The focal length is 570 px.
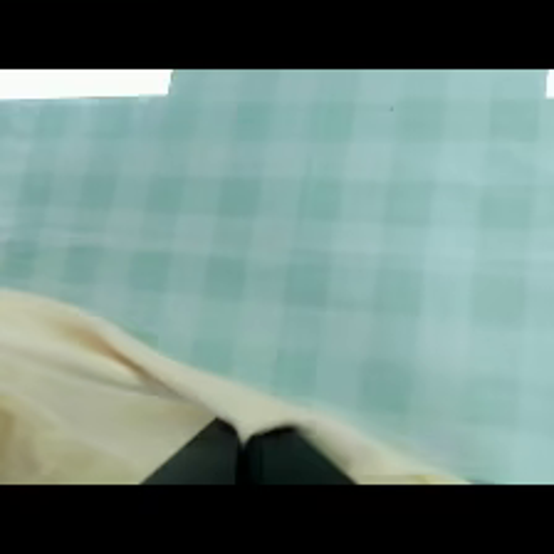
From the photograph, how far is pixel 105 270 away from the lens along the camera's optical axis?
587mm

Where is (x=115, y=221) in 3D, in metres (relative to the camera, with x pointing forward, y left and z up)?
(0.598, 0.132, 0.091)

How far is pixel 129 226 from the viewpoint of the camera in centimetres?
59.1

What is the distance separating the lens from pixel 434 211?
50.2cm

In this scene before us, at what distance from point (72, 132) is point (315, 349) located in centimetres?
37.1

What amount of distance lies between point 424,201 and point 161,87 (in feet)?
1.012

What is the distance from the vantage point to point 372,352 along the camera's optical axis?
493 millimetres

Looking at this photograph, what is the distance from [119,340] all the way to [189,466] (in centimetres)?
42.7

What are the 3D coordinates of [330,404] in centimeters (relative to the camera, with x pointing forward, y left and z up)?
(49.3, -7.8, -8.4)

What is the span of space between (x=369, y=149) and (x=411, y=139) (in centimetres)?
3.8

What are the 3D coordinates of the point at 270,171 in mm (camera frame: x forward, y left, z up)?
(557, -30, 134)

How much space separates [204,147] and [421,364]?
30.6 centimetres

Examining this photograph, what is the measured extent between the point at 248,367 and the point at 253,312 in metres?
0.051

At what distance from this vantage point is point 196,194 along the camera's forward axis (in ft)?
1.891

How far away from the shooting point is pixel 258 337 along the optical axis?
0.525 m

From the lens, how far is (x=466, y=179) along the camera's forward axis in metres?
0.499

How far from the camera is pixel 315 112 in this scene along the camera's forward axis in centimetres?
55.6

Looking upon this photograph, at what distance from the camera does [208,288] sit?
0.550m
